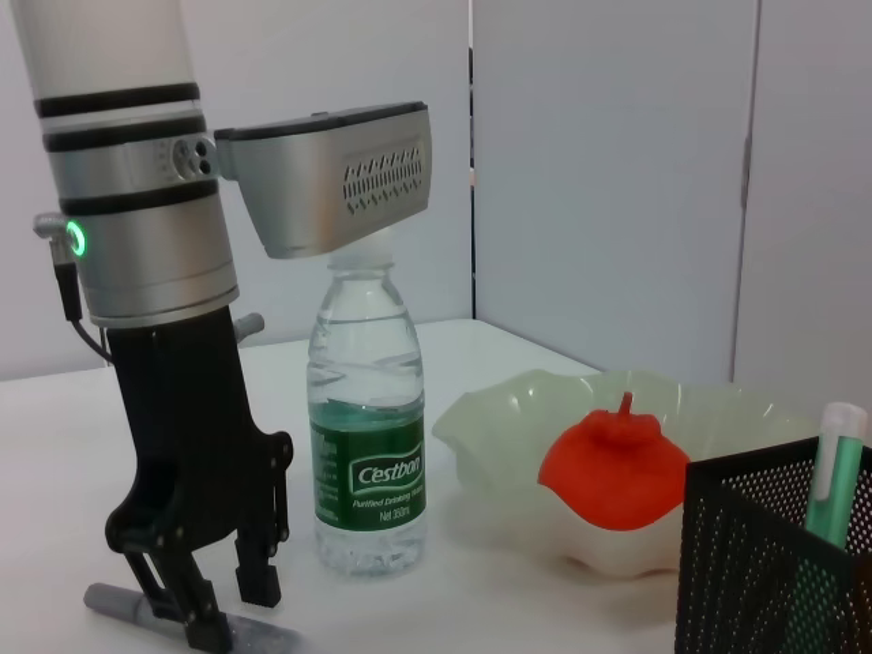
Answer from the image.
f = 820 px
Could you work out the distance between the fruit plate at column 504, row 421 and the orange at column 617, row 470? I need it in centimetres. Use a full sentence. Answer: The distance of the fruit plate at column 504, row 421 from the orange at column 617, row 470 is about 11.9 centimetres.
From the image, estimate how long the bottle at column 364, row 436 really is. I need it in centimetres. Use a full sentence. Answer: Taking its longest dimension, the bottle at column 364, row 436 measures about 15.9 centimetres.
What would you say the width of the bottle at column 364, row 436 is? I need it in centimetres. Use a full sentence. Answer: To fit around the bottle at column 364, row 436, the fingers should spread 5.7 centimetres.
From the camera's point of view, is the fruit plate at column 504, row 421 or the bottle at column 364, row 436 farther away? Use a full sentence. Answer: For the bottle at column 364, row 436 versus the fruit plate at column 504, row 421, the deeper object is the fruit plate.
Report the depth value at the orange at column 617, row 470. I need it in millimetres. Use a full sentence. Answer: From the viewpoint of this photo, the orange at column 617, row 470 is 428 millimetres away.
